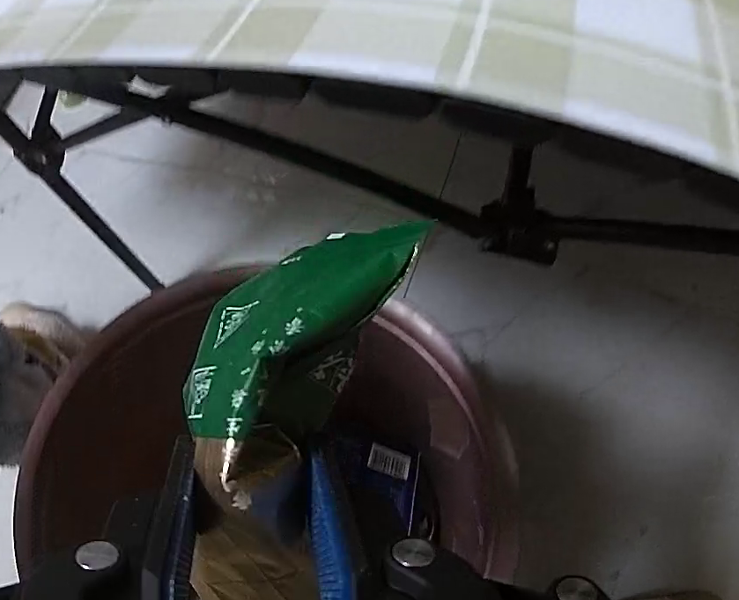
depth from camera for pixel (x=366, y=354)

0.317 m

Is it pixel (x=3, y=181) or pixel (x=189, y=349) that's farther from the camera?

Pixel (x=3, y=181)

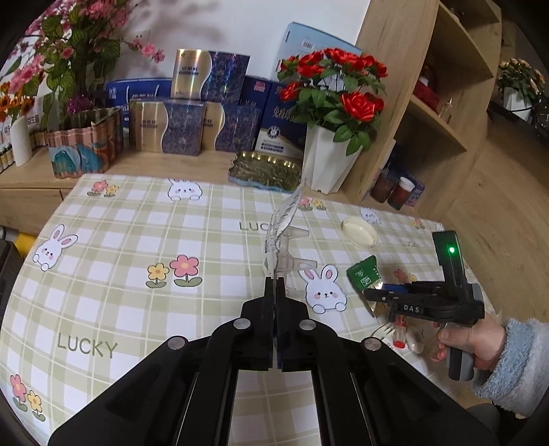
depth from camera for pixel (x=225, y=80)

0.482 m

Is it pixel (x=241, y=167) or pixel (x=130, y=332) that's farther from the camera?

Pixel (x=241, y=167)

